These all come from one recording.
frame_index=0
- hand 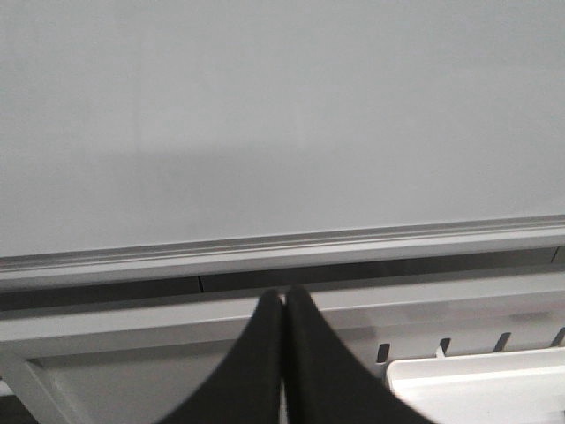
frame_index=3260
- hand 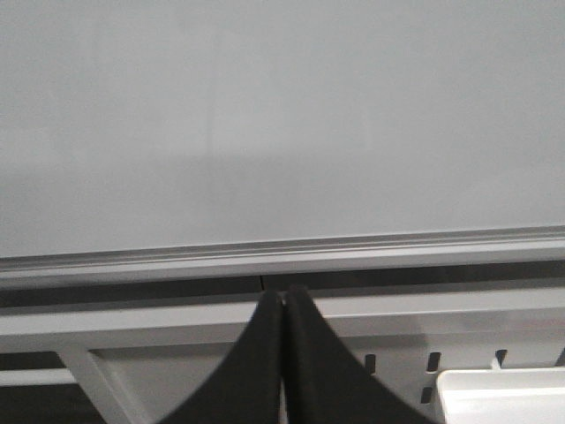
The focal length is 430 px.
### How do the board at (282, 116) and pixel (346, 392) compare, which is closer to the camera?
Going with pixel (346, 392).

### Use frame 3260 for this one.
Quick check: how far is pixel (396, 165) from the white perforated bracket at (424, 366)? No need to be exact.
I get 16 cm.

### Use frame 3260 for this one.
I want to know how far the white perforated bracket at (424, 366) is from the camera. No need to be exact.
Depth: 31 cm.

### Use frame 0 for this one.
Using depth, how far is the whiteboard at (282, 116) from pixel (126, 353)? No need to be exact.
The distance is about 19 cm.

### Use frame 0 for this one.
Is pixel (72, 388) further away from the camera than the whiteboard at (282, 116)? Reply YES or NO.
YES

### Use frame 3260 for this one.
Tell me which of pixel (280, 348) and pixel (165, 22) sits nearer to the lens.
It looks like pixel (280, 348) is nearer.

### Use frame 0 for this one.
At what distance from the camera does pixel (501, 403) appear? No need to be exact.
Close to 31 cm.

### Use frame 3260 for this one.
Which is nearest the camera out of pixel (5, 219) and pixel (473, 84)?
Pixel (473, 84), by the look of it.

